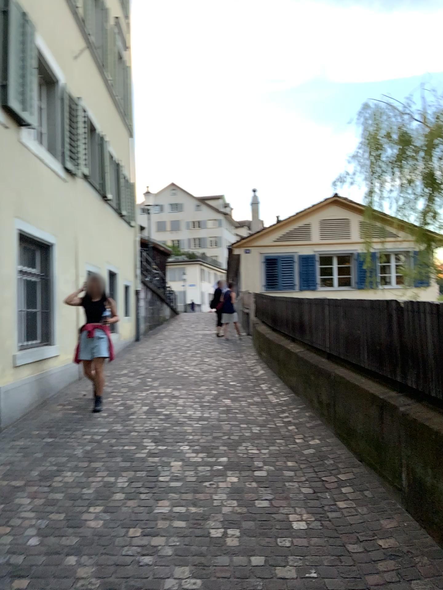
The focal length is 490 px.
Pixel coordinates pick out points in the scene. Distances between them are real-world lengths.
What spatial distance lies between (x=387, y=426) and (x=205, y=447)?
173 centimetres

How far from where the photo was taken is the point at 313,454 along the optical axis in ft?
13.7

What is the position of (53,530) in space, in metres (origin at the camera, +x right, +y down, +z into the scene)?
(-1.00, 1.44, 2.94)

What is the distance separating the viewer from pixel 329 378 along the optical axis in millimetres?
4746

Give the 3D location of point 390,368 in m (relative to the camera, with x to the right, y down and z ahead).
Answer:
(1.21, 0.57, 3.52)

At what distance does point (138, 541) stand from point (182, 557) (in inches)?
12.1

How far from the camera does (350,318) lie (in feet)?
14.1

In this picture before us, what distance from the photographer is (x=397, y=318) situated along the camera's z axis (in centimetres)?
339

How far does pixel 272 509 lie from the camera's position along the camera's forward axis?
126 inches

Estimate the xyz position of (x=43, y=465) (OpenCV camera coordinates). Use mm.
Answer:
(-1424, 1428, 3977)

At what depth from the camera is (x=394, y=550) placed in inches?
107

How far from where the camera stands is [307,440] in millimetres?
4516

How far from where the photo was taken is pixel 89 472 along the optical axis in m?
3.83

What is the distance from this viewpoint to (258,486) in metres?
3.57

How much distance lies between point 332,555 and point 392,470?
32.0 inches
